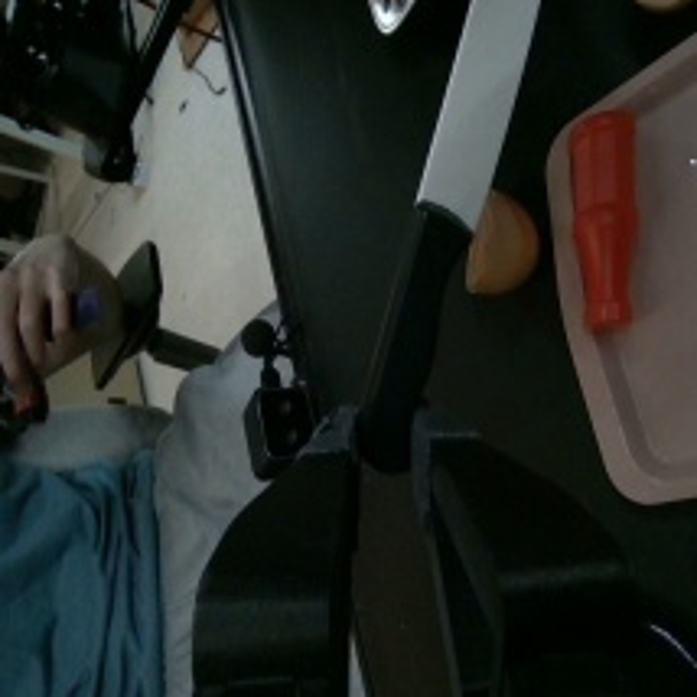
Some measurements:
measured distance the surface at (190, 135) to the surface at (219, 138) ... 0.22 m
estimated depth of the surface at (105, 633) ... 0.61 m
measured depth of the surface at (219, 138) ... 1.71 m
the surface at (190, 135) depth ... 1.87 m
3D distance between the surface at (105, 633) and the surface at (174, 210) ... 1.49 m
